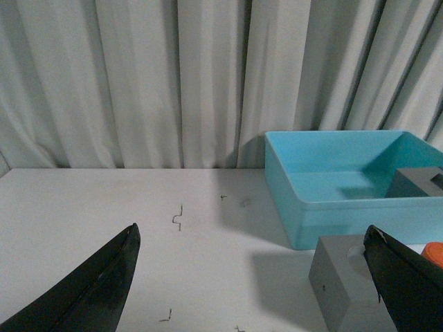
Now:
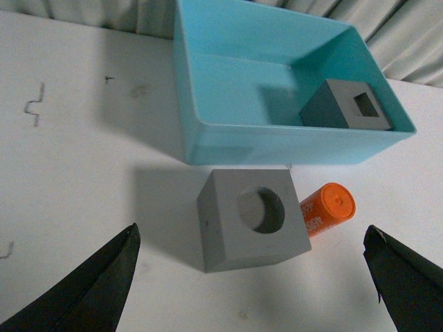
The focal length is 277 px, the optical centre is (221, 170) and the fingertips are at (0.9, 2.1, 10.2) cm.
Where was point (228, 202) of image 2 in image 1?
[340, 258]
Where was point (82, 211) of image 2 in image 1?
[216, 286]
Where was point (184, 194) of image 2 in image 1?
[296, 272]
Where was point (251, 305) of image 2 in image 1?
out of view
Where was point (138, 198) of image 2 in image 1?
[258, 276]
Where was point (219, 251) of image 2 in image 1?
[341, 299]
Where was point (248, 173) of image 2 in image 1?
[351, 238]
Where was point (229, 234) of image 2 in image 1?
[347, 281]
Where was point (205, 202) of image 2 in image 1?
[317, 270]
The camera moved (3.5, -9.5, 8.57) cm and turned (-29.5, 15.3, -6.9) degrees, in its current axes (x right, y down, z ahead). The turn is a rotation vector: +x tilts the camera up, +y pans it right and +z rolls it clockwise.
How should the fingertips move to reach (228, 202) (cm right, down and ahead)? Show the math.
Same point in image 1: (340, 258)
Lens distortion: small
Corrected for the turn = (340, 258) rotated by (29.5, -15.3, 6.9) degrees = (254, 118)
Shift in y = 118 − 202 = -84 px
Pixels from centre = 118 − 170 = -52 px
Depth = (focal length × move down − pixels from centre × move ahead) / shift = (277 × (-9.5) − (-52) × 8.57) / (-84) = (-2631.5 − (-445.64)) / (-84) = -2185.86 / (-84) = 26.0 cm
Right of the camera = (x − centre x) × depth / focal length = (228 − 221) × 26.0 / 277 = 0.7 cm
Down from the camera = (y − centre y) × depth / focal length = (202 − 170) × 26.0 / 277 = 3.0 cm
Offset = (right, down, depth) − fingertips = (0.7, 3.0, 26.0) − (0.9, 2.1, 10.2) = (-0.2, 0.9, 15.8) cm
If I closed now, would that point be between the fingertips? no
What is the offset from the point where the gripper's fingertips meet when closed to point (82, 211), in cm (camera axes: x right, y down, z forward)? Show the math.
Same point in image 1: (216, 286)
Lens distortion: small
Corrected for the turn = (216, 286) rotated by (29.5, -15.3, 6.9) degrees = (136, 132)
Shift in y = 132 − 211 = -79 px
Pixels from centre = 132 − 170 = -38 px
Depth = (focal length × move down − pixels from centre × move ahead) / shift = (277 × (-9.5) − (-38) × 8.57) / (-79) = (-2631.5 − (-325.66)) / (-79) = -2305.84 / (-79) = 29.2 cm
Right of the camera ≈ -14.9 cm
Down from the camera ≈ 4.4 cm
Offset = (right, down, depth) − fingertips = (-14.9, 4.4, 29.2) − (0.9, 2.1, 10.2) = (-15.8, 2.3, 19.0) cm
If I closed now, would that point be between the fingertips? no
